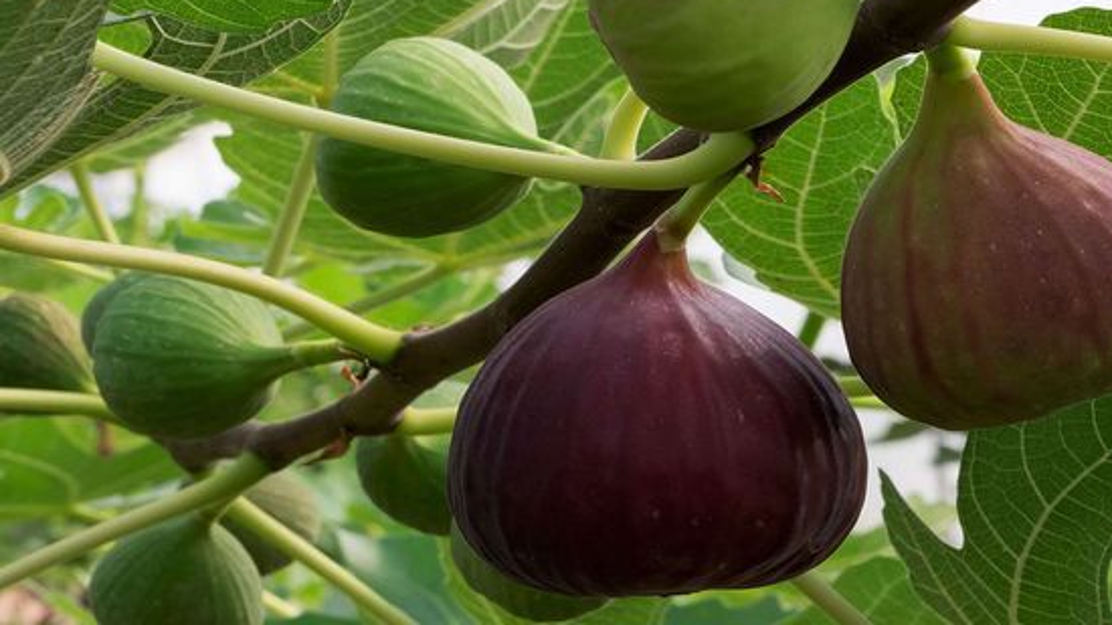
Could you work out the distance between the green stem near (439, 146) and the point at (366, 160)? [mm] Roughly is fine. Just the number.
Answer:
53
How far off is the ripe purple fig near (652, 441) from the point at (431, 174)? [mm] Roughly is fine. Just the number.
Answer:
84
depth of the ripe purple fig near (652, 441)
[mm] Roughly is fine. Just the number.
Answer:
341
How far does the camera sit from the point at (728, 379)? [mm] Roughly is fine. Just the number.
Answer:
348
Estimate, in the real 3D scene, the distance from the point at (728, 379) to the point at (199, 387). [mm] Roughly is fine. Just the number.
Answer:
137
